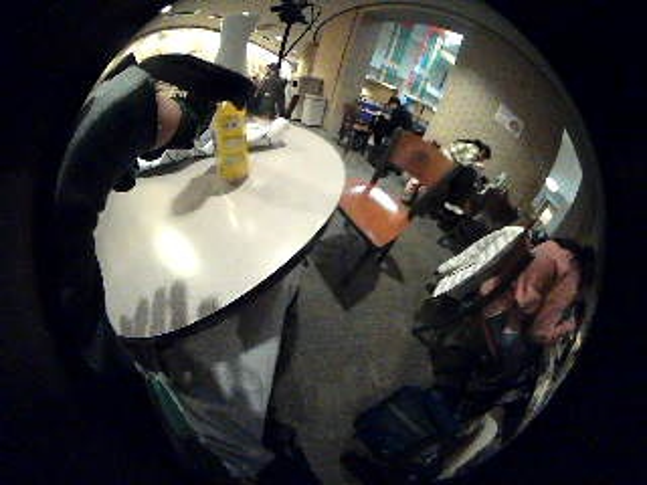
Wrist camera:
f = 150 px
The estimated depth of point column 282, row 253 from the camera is 17.1 centimetres.
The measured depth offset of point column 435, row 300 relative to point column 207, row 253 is 85.4 centimetres.
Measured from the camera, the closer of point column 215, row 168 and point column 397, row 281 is point column 215, row 168.
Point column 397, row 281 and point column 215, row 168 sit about 121.5 centimetres from each other.
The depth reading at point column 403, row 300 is 97.9 centimetres.
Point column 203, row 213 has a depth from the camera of 16.9 centimetres.
